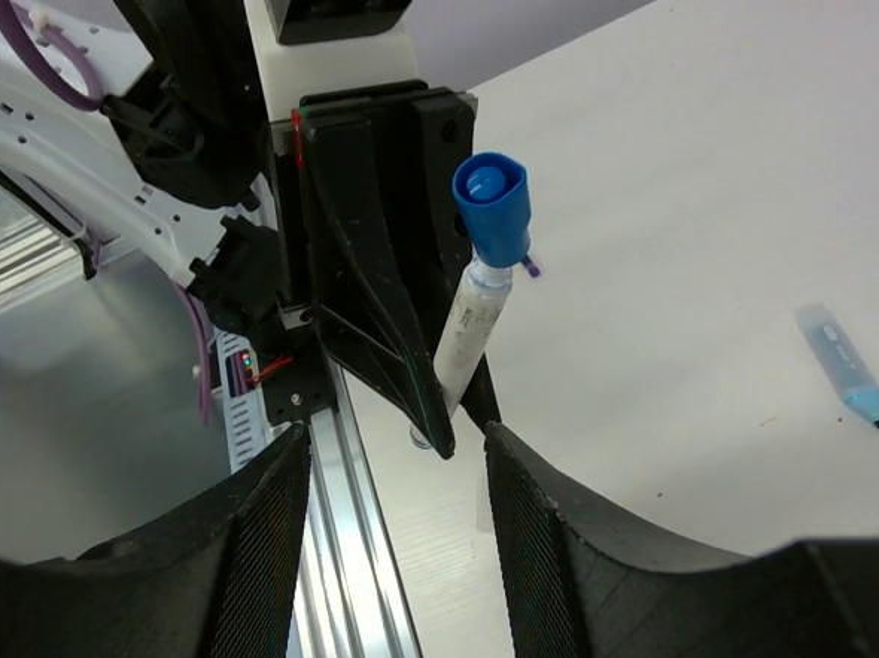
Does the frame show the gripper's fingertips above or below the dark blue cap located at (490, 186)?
Below
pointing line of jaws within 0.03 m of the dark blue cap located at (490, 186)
No
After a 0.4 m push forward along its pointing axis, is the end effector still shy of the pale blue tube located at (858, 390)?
No
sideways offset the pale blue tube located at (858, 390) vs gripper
0.326 m to the right
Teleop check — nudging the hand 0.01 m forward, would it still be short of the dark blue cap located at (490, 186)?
Yes
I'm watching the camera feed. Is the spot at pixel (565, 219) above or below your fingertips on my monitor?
Above
